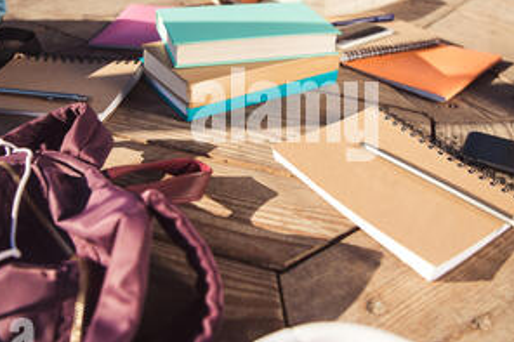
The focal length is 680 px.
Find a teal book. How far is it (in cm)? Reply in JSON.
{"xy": [240, 99], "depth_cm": 67.1}
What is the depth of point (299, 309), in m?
0.464
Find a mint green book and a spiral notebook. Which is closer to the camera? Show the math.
Mint green book: pixel (243, 33), depth ≈ 65.0 cm
Spiral notebook: pixel (400, 191), depth ≈ 54.1 cm
Depths: 54.1 < 65.0
Answer: spiral notebook
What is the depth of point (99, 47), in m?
0.814
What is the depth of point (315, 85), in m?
0.722
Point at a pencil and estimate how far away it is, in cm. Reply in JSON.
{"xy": [450, 190], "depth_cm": 53.8}
